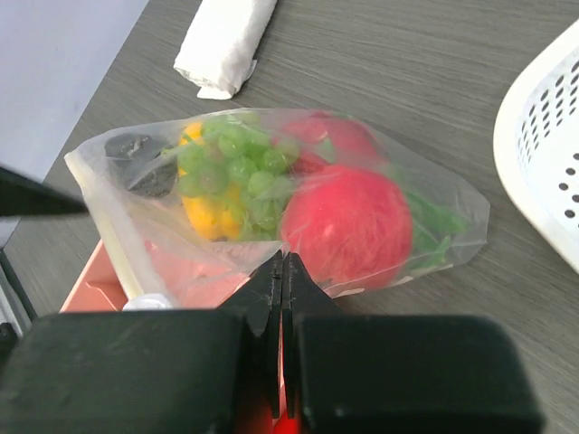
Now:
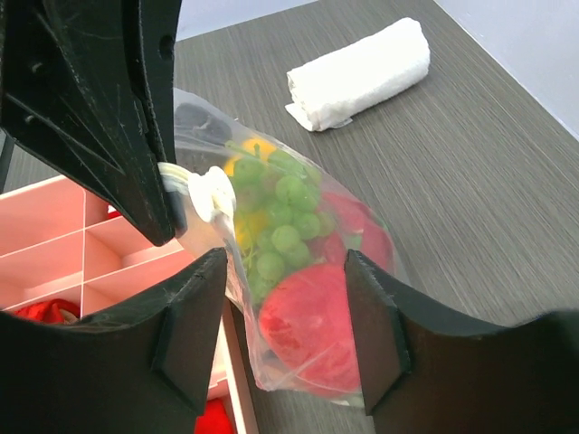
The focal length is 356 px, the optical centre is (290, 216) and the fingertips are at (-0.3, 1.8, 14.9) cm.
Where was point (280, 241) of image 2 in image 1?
[257, 190]
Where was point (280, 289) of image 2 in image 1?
[286, 228]
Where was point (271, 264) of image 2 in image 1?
[265, 215]
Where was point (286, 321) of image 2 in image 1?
[307, 247]
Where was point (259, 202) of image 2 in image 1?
[221, 175]
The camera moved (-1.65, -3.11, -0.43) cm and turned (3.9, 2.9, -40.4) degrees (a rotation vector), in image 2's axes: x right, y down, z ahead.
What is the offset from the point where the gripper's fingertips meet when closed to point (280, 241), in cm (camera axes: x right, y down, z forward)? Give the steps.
In image 1: (257, 190)
Lens distortion: small
Corrected for the turn = (257, 190) rotated by (-3.9, -2.9, 40.4) degrees = (257, 191)
Parallax in y = 191 - 241 = -50 px
Pixels from centre = 191 - 216 = -25 px
Depth = (focal length × move down - pixels from centre × move ahead) / parallax = (356 × (-3.11) - (-25) × (-0.43)) / (-50) = (-1107.16 - 10.75) / (-50) = -1117.91 / (-50) = 22.4 cm
Right of the camera = (x - centre x) × depth / focal length = (280 - 290) × 22.4 / 356 = -0.6 cm
Down from the camera = (y - centre y) × depth / focal length = (241 - 216) × 22.4 / 356 = 1.6 cm
Offset = (right, down, depth) - fingertips = (-0.6, 1.6, 22.4) - (-0.3, 1.8, 14.9) = (-0.3, -0.2, 7.5) cm
Would the fingertips close on that exact spot? no
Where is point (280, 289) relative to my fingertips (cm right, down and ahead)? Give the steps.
In image 1: (286, 228)
Lens distortion: small
Corrected for the turn = (286, 228) rotated by (-3.9, -2.9, 40.4) degrees = (254, 239)
Parallax in y = 239 - 289 = -50 px
Pixels from centre = 239 - 216 = 23 px
Depth = (focal length × move down - pixels from centre × move ahead) / parallax = (356 × (-3.11) - 23 × (-0.43)) / (-50) = (-1107.16 - (-9.89)) / (-50) = -1097.27 / (-50) = 21.9 cm
Right of the camera = (x - centre x) × depth / focal length = (280 - 290) × 21.9 / 356 = -0.6 cm
Down from the camera = (y - centre y) × depth / focal length = (289 - 216) × 21.9 / 356 = 4.5 cm
Offset = (right, down, depth) - fingertips = (-0.6, 4.5, 21.9) - (-0.3, 1.8, 14.9) = (-0.3, 2.7, 7.0) cm
Would the fingertips close on that exact spot? no
